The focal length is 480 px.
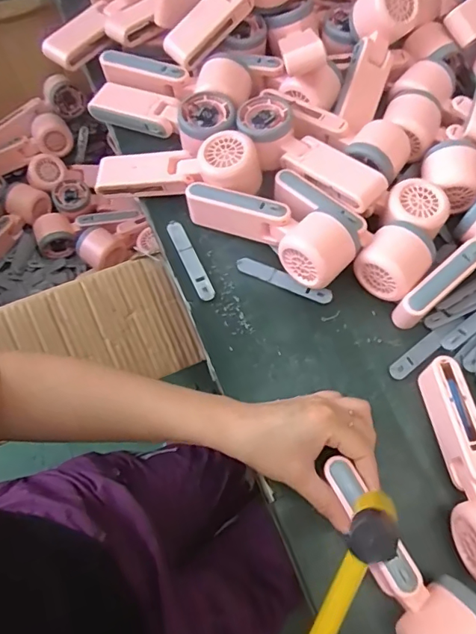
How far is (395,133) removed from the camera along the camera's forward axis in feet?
1.60

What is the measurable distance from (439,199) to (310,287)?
0.15m

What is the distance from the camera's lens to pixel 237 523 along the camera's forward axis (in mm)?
596

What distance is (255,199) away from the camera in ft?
1.47

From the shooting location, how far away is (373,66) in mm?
501

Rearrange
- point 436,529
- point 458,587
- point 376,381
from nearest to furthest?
1. point 458,587
2. point 436,529
3. point 376,381

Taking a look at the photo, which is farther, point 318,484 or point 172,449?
point 172,449

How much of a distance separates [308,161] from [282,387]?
8.65 inches

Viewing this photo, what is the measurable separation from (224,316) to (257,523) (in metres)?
0.30

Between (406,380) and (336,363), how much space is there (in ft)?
0.21

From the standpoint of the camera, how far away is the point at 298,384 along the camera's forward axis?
0.43m

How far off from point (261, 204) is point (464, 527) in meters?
0.32

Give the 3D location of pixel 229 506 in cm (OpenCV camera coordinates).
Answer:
(-1.1, 23.7, 59.7)

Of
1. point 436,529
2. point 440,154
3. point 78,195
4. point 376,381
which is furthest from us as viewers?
point 78,195

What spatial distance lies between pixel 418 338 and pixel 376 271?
0.07 meters

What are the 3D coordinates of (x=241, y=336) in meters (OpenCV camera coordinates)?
(0.004, 0.018, 0.442)

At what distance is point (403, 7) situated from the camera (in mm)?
481

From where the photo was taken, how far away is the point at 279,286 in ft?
1.51

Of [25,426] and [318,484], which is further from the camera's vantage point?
[25,426]

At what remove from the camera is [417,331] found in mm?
444

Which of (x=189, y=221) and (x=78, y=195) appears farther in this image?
(x=78, y=195)

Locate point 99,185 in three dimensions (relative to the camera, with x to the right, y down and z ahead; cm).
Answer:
(-14.0, -13.4, 49.1)

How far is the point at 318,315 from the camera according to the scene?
1.474 ft
